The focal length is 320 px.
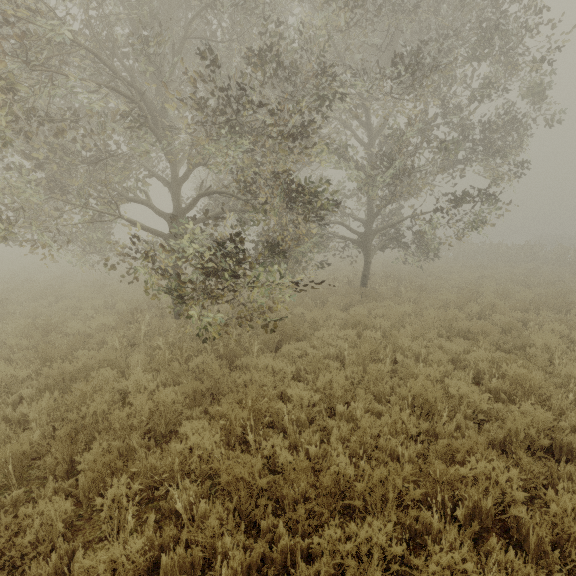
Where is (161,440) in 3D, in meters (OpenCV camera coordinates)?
(-1.91, 2.32, 4.84)

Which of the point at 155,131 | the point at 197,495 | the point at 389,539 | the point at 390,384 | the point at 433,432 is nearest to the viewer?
the point at 389,539

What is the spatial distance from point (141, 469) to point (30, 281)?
14921 millimetres

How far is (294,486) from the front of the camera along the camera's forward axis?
3588 mm

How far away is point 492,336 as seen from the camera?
319 inches

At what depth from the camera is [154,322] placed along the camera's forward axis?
858cm

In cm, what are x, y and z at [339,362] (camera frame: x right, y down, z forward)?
(119, 172, 726)

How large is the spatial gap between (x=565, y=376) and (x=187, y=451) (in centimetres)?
702

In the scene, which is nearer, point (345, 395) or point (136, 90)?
point (345, 395)

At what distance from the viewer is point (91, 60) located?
706 cm

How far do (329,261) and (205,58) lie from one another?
21.3 m

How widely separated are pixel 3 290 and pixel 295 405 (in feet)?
48.9

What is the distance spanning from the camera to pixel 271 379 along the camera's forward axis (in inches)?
227

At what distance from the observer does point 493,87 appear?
900 centimetres

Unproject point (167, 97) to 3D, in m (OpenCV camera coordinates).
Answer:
(-3.19, -5.05, 8.60)

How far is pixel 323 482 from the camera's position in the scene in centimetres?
343

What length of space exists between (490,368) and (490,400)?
118 cm

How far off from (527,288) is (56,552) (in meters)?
17.8

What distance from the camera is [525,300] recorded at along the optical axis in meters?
12.1

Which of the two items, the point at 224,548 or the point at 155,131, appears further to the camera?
the point at 155,131

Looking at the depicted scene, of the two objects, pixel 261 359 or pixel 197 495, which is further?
pixel 261 359

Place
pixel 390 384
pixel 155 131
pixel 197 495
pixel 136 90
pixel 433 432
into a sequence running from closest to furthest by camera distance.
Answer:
pixel 197 495
pixel 433 432
pixel 390 384
pixel 136 90
pixel 155 131

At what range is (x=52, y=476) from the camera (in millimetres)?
4061
